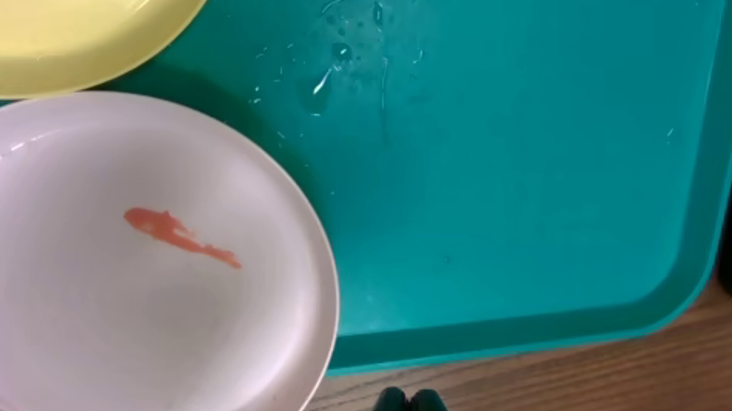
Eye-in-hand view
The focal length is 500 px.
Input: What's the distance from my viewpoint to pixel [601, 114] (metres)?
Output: Pixel [601, 114] sits about 0.26 metres away.
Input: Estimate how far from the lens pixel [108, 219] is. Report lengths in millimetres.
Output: Its depth is about 232 millimetres.
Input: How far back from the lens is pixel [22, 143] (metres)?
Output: 0.22 metres from the camera.
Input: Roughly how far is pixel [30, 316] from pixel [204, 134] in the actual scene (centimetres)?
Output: Approximately 12 centimetres.
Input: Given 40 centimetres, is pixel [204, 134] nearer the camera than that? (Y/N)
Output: Y.
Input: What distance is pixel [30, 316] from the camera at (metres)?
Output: Looks like 0.24 metres.
